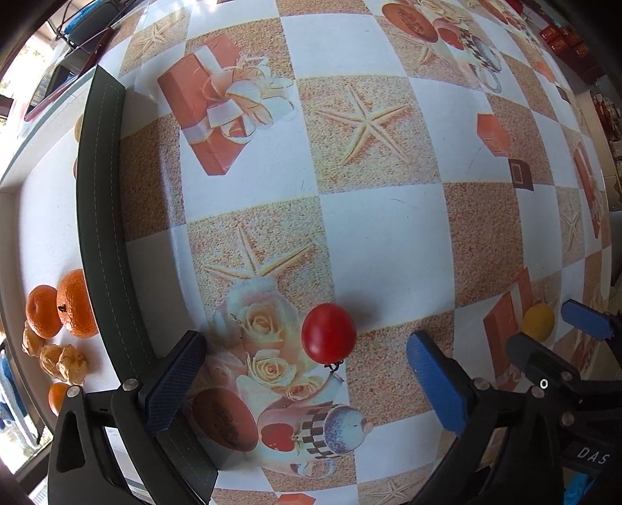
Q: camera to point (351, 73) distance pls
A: 0.091 m
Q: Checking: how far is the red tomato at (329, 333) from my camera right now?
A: 0.087 m
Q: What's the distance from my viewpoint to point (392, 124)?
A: 0.094 m
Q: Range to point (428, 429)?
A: 0.111 m
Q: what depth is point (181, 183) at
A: 0.097 m
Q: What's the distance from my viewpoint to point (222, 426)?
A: 0.110 m
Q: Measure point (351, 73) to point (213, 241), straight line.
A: 0.109 m
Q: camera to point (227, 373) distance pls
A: 0.106 m
